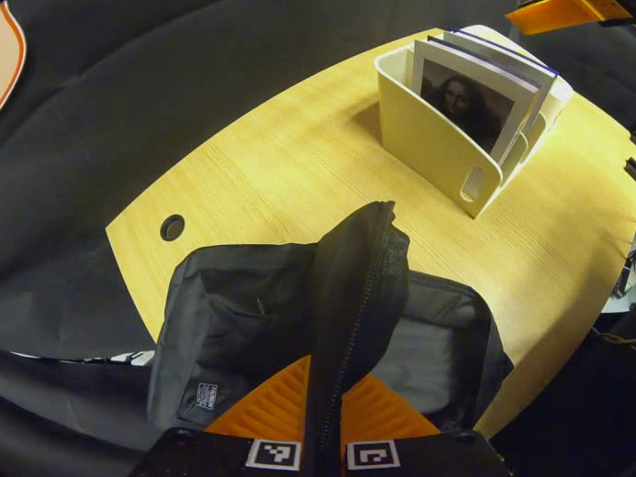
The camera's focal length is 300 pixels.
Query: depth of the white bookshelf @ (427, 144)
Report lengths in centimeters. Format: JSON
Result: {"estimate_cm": 38}
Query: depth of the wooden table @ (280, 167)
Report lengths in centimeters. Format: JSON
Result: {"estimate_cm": 52}
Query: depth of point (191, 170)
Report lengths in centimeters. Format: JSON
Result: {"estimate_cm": 56}
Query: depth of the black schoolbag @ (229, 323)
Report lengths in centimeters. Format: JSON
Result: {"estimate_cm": 35}
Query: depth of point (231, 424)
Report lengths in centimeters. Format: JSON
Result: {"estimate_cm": 8}
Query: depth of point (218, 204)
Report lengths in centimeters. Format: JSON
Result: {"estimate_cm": 51}
